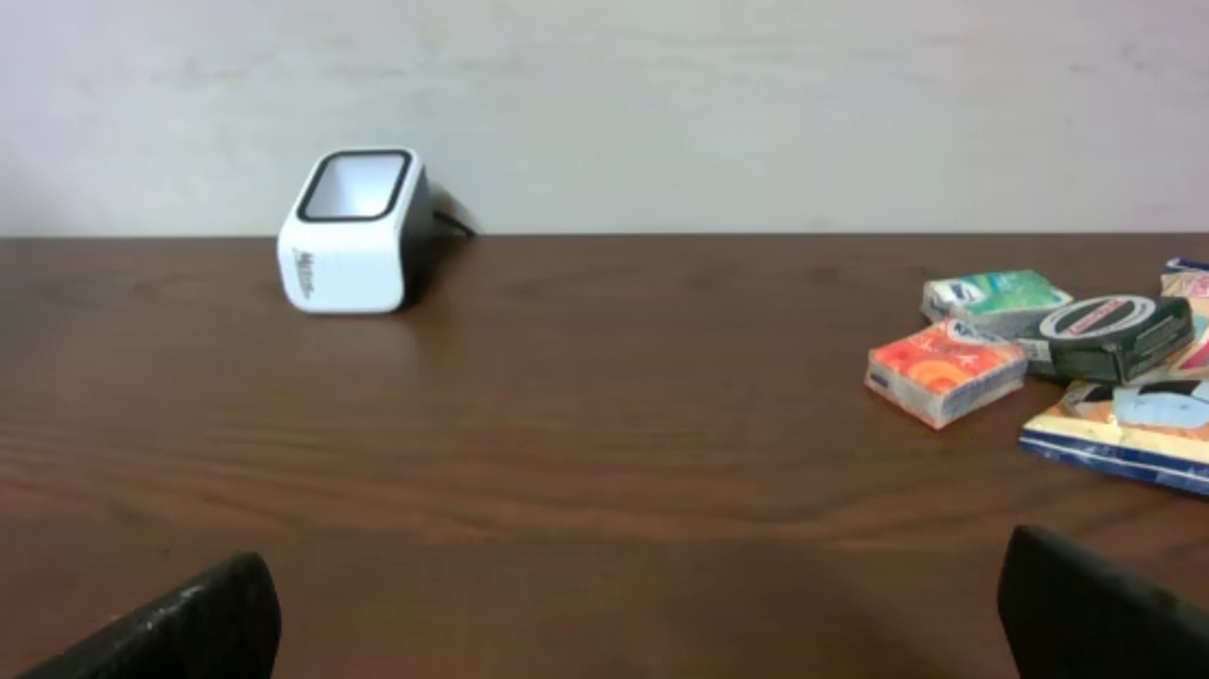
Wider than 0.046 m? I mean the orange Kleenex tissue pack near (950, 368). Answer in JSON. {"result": true}
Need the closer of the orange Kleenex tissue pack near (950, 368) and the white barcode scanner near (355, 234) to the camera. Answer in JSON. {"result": "orange Kleenex tissue pack"}
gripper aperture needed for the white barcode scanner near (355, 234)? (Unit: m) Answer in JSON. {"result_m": 0.106}
